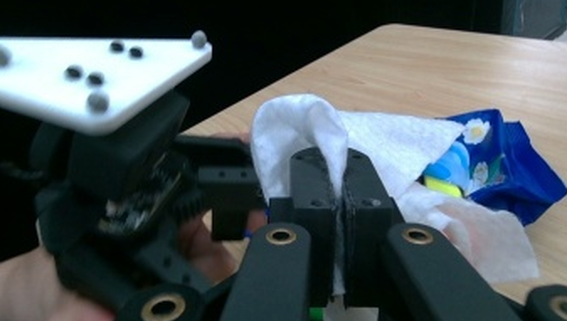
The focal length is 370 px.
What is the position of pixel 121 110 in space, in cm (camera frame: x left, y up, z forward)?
(4.5, 1.4, 10.3)

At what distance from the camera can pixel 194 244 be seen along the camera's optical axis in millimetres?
194

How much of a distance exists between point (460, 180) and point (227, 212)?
173 millimetres

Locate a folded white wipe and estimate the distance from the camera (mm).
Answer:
[303, 128], 111 mm

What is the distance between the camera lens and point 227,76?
3.633ft

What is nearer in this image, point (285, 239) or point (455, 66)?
point (285, 239)

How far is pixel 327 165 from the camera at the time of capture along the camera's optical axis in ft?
0.319

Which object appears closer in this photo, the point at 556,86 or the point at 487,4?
the point at 556,86

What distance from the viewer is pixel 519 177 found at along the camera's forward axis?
221 mm

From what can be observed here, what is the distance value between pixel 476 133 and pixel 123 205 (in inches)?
10.39

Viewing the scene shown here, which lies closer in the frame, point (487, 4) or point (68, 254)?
point (68, 254)

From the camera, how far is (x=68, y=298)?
0.470 ft

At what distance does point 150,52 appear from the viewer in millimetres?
126

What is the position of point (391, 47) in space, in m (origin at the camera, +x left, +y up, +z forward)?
(-0.162, 0.170, 0.543)

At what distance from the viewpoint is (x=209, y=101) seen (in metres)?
1.092

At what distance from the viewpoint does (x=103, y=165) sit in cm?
11.4

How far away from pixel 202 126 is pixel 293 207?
422 millimetres

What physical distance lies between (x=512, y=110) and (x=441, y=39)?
21.4cm
